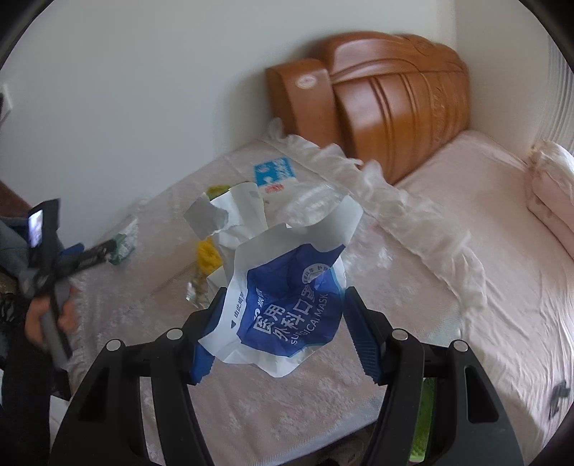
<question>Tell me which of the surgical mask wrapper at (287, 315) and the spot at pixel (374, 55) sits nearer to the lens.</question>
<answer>The surgical mask wrapper at (287, 315)</answer>
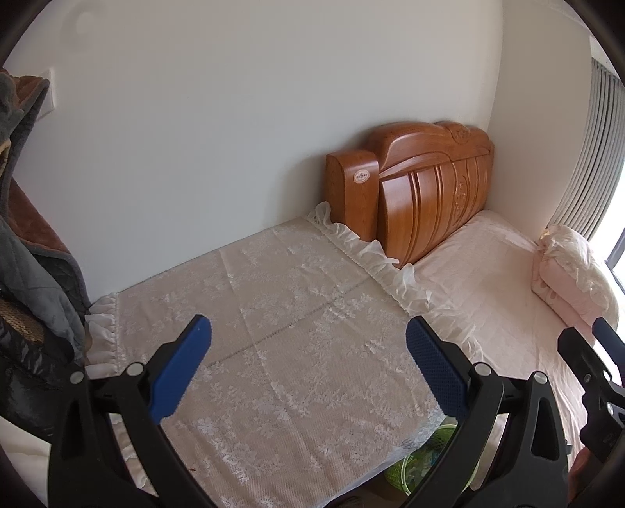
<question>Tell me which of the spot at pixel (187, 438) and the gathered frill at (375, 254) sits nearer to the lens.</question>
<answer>The spot at pixel (187, 438)</answer>
